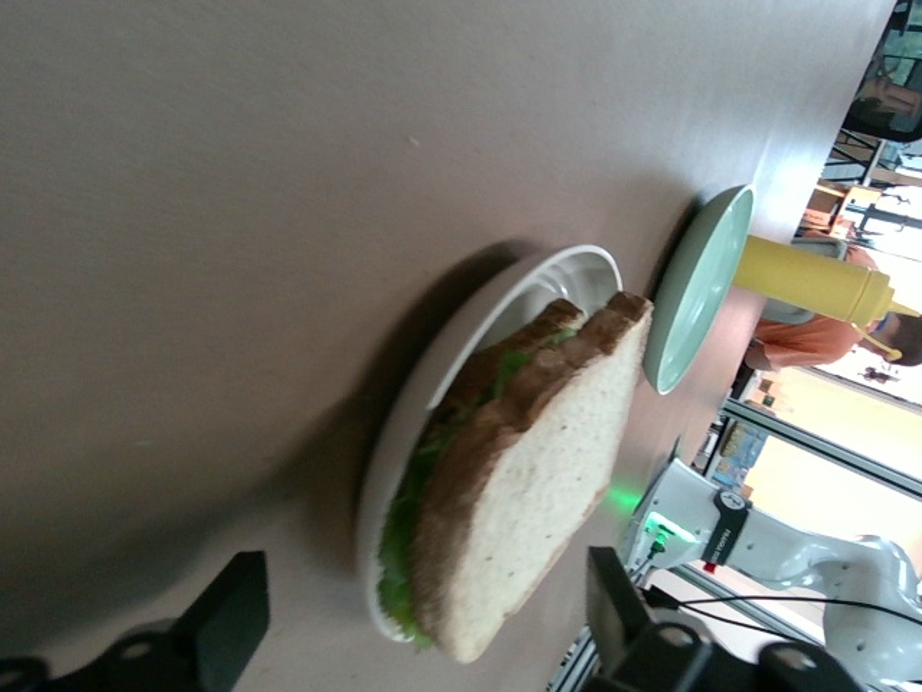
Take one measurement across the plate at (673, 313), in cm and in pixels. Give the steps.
True span ≈ 17.1 cm
Edges: (651, 383), (737, 188)
Span in the image = √((737 - 651)² + (383 - 188)²) = 213 px
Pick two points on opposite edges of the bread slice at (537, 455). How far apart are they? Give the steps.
True span ≈ 15.4 cm
Edges: (416, 617), (651, 305)
Span in the image = √((651 - 416)² + (617 - 305)²) = 391 px
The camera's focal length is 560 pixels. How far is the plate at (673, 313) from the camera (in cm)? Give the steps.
Depth = focal length × true span / span in the image = 560 × 17.1 / 213 = 45.0 cm
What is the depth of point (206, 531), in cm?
16.2
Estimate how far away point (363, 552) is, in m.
0.194
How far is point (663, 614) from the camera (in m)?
0.127
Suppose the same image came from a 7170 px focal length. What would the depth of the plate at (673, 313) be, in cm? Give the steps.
Depth = focal length × true span / span in the image = 7170 × 17.1 / 213 = 575.6 cm
